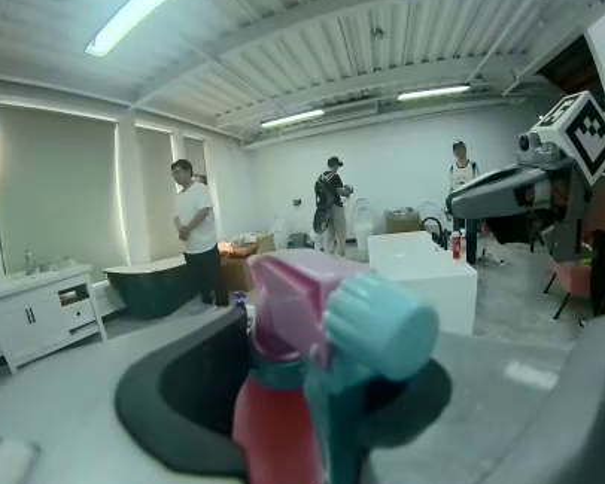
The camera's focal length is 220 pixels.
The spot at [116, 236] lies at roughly 234 centimetres from the camera.
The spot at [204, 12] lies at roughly 115 centimetres from the camera.
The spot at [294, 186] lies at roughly 494 centimetres from the camera.
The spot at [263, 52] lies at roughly 192 centimetres from the camera.
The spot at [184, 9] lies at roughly 105 centimetres from the camera.
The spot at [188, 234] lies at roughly 205 centimetres from the camera.
